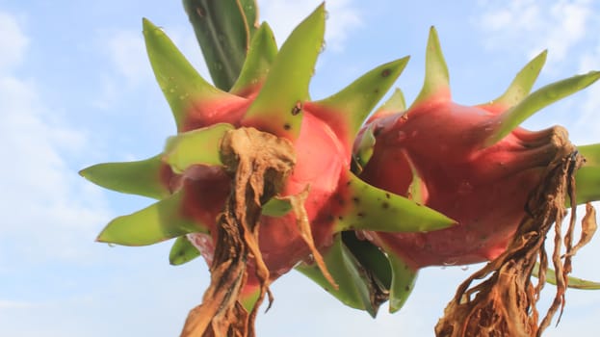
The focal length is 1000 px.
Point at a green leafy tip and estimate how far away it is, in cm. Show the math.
Pixel: (383, 211)
Opposite edges: (337, 200), (455, 223)
Apparent span = √((455 - 337)² + (223 - 200)²) = 120 px
Physical span ≈ 5.8 cm
Depth = focal length × physical span / apparent span = 1000 × 5.8 / 120 = 48.3 cm
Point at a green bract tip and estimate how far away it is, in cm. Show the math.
Pixel: (434, 71)
Opposite edges: (432, 96), (434, 27)
Apparent span = √((434 - 432)² + (96 - 27)²) = 69 px
Physical span ≈ 3.9 cm
Depth = focal length × physical span / apparent span = 1000 × 3.9 / 69 = 56.5 cm
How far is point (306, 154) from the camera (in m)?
0.480
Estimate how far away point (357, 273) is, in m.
0.593
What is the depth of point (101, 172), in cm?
52.2
